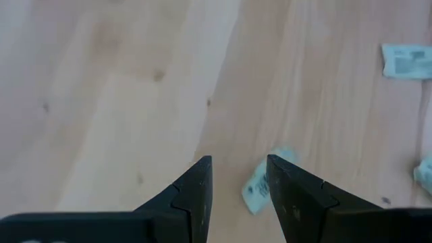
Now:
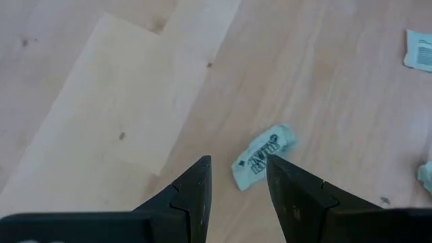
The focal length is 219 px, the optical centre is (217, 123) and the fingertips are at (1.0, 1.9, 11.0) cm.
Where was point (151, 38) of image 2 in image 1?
[154, 87]
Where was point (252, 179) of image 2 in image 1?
[261, 203]
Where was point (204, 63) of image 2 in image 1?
[204, 102]
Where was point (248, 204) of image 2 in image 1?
[259, 227]
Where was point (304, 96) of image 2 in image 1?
[298, 117]
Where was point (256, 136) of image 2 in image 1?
[260, 161]
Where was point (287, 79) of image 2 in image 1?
[281, 104]
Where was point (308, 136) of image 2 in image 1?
[308, 153]
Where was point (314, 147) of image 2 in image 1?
[315, 162]
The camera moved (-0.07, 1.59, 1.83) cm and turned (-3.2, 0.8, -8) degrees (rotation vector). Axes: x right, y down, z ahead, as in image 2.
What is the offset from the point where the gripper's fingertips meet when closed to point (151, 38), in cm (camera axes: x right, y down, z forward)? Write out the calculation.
Same point in image 1: (154, 87)
Lens distortion: small
Without the rotation = (154, 87) rotated by (3.2, -0.8, 8) degrees = (156, 65)
Parallax in y = 65 - 38 = 27 px
Pixels from centre = 65 - 123 = -58 px
Depth = (focal length * move down - pixels from centre * move ahead) / parallax = (219 * 1.59 - (-58) * 1.83) / 27 = (348.21 - (-106.14)) / 27 = 454.35 / 27 = 16.8 cm
Right of the camera = (x - centre x) * depth / focal length = (151 - 217) * 16.8 / 219 = -5.1 cm
Down from the camera = (y - centre y) * depth / focal length = (38 - 123) * 16.8 / 219 = -6.5 cm
From the fingertips = (right, down, depth) - fingertips = (-5.1, -6.5, 16.8) - (1.0, 1.9, 11.0) = (-6.1, -8.4, 5.8) cm
Between the fingers? no
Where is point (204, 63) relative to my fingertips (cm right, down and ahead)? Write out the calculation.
Same point in image 1: (204, 102)
Lens distortion: small
Without the rotation = (204, 102) rotated by (3.2, -0.8, 8) degrees = (205, 88)
Parallax in y = 88 - 63 = 25 px
Pixels from centre = 88 - 123 = -35 px
Depth = (focal length * move down - pixels from centre * move ahead) / parallax = (219 * 1.59 - (-35) * 1.83) / 25 = (348.21 - (-64.05)) / 25 = 412.26 / 25 = 16.5 cm
Right of the camera = (x - centre x) * depth / focal length = (204 - 217) * 16.5 / 219 = -1.0 cm
Down from the camera = (y - centre y) * depth / focal length = (63 - 123) * 16.5 / 219 = -4.5 cm
From the fingertips = (right, down, depth) - fingertips = (-1.0, -4.5, 16.5) - (1.0, 1.9, 11.0) = (-2.0, -6.4, 5.5) cm
Between the fingers? no
